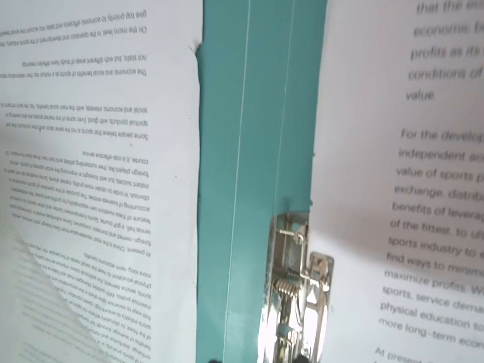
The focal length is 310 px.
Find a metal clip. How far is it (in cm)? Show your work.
Pixel: (297, 273)
Edge pixels: (261, 318), (325, 325)
Apparent size = √((325 − 261)² + (325 − 318)²) = 64 px
Actual size ≈ 3.1 cm
Distance from the camera = focal length × actual size / apparent size = 310 × 3.1 / 64 = 15.0 cm
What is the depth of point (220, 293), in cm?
16.2
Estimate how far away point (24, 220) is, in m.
0.231
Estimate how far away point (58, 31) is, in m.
0.186
